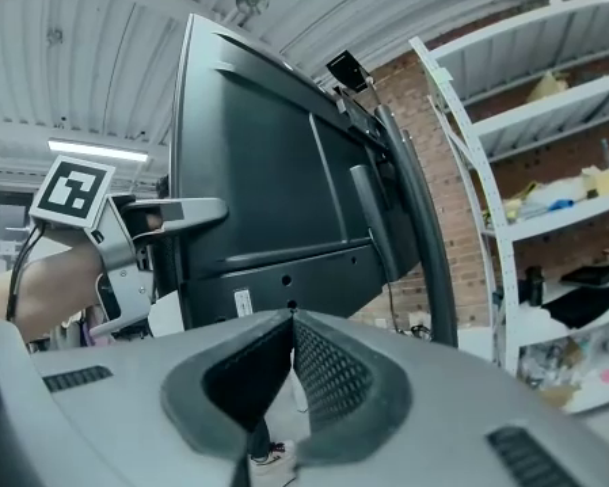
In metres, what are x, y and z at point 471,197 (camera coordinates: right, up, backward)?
(1.045, 0.252, -1.065)

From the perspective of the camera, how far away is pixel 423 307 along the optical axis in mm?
1383

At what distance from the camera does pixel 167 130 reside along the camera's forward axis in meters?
2.08

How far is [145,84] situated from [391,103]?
90.03 inches

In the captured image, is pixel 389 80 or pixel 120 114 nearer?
pixel 389 80

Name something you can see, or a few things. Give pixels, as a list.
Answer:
- screen (263, 168)

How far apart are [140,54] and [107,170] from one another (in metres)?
2.07

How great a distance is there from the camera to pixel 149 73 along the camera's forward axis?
46.49 inches

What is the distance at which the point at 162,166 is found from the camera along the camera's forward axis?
2.86 meters

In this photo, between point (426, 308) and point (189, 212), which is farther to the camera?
point (426, 308)

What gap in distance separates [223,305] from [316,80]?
2123 millimetres

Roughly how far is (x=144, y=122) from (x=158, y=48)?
1.10m

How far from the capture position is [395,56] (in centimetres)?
121.7

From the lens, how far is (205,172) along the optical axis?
0.19m

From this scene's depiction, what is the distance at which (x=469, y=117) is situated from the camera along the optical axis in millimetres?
1011

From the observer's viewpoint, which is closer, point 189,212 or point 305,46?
point 189,212

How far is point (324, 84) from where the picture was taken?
1.54m

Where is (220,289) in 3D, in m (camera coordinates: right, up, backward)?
(-0.083, -0.048, -0.196)
